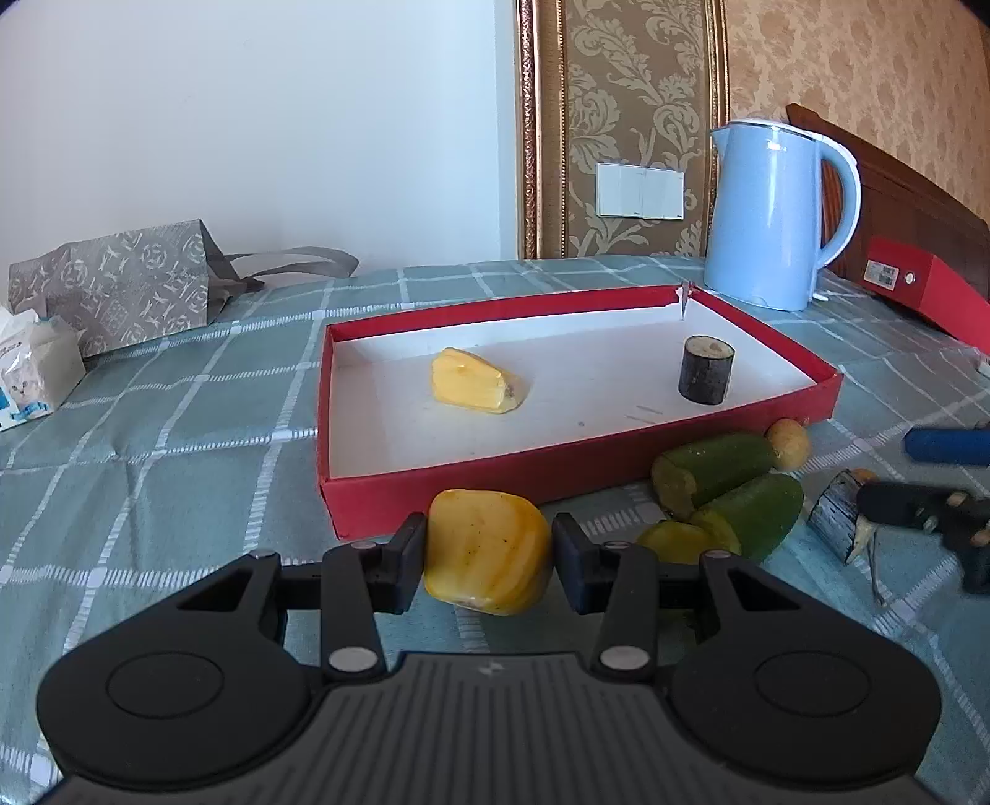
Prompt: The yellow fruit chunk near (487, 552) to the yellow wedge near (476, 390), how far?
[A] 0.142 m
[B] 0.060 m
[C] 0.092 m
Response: A

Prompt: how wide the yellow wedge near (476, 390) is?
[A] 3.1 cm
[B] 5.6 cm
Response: A

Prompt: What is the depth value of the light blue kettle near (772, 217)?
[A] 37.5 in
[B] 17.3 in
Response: B

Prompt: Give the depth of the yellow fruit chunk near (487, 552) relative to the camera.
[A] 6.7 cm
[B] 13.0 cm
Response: B

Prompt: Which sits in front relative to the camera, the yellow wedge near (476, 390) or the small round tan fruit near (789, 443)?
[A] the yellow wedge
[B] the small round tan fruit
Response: B

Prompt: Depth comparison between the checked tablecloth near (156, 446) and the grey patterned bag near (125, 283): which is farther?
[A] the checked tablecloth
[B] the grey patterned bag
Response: B

